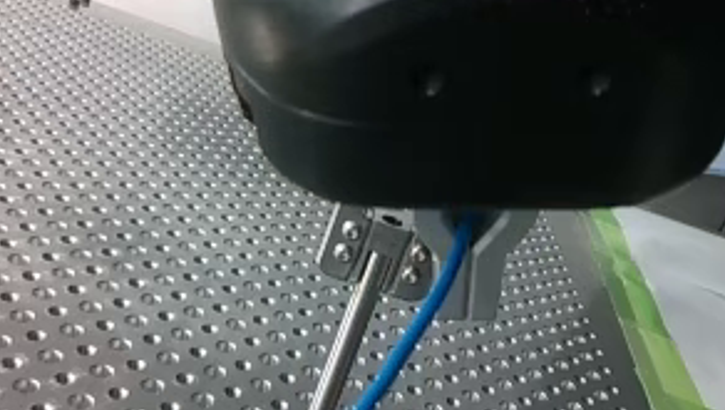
lens-to-spot at pixel 204,326 distance:
0.350 metres
depth to the spot at pixel 36,311:
0.322 metres
the spot at pixel 182,311 range from camera:
0.355 metres
the spot at pixel 636,274 observed depth:
0.604 metres
the spot at pixel 8,301 distance from lens:
0.322 metres
sensor-to-spot at pixel 3,346 distance:
0.300 metres
sensor-to-spot at pixel 105,239 distance:
0.392 metres
